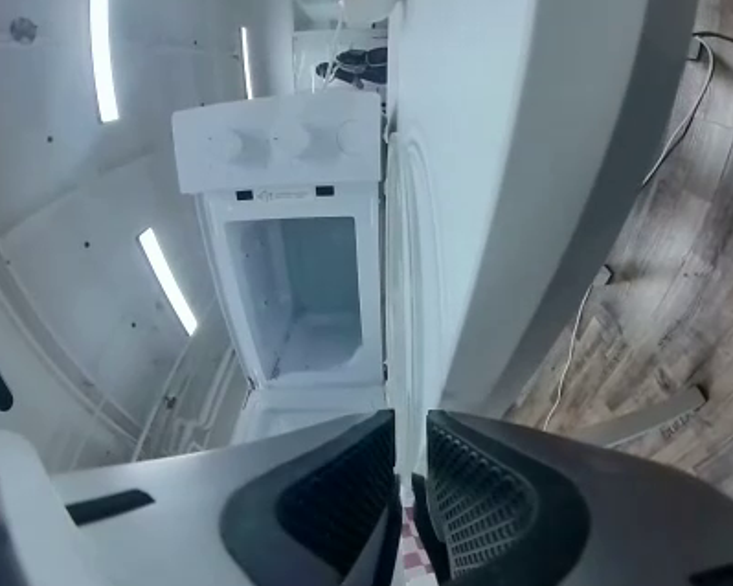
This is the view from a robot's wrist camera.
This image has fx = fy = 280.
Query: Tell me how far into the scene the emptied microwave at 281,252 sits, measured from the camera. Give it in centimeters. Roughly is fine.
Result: Approx. 58 cm.
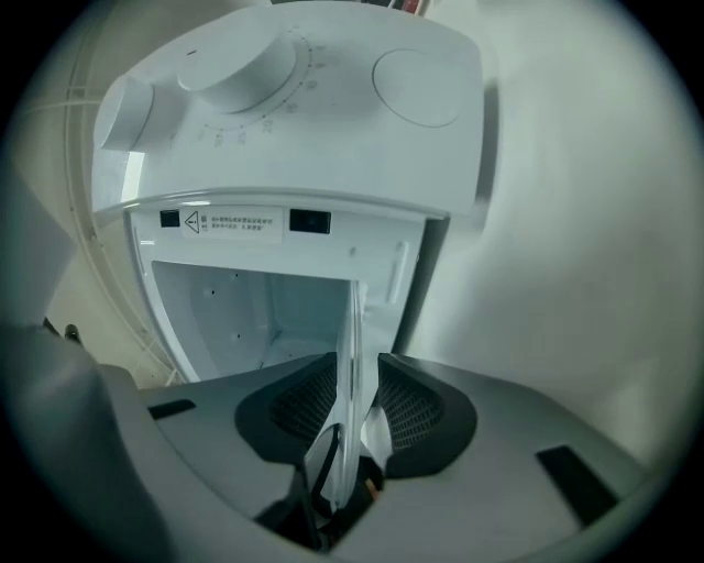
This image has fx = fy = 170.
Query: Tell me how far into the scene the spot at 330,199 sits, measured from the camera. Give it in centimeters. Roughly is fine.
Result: Approx. 7 cm.
